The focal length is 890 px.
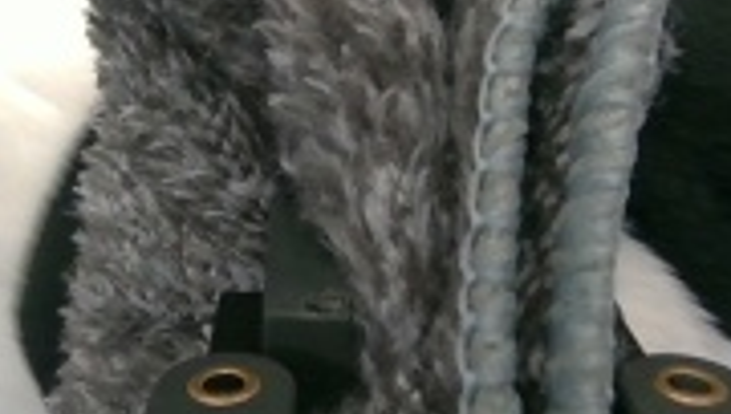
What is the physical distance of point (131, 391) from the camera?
0.125 m

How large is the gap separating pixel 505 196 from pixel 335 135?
0.062 ft

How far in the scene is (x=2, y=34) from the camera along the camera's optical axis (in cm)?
19.8

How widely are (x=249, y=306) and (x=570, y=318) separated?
0.034 metres

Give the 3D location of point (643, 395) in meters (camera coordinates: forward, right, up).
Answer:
(0.078, 0.024, -0.016)

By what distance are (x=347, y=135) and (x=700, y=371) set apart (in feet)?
0.129

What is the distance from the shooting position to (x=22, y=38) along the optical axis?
0.196m

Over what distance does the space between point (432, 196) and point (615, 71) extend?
0.020 meters

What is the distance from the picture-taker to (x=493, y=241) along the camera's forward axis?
0.252ft

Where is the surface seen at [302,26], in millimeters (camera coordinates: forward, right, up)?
(90, -6, 19)

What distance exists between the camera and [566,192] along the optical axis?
0.079 metres

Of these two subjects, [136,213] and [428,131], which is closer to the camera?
[428,131]

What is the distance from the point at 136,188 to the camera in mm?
120

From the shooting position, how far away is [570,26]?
82 millimetres

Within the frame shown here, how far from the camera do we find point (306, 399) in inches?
3.36

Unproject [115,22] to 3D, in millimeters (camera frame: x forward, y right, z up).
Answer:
(117, -34, 25)

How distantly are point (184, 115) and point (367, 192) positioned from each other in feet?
0.131

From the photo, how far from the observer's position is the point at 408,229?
0.270 feet

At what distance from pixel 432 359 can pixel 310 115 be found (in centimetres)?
2.8

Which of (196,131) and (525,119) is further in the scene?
(196,131)

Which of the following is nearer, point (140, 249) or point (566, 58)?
point (566, 58)
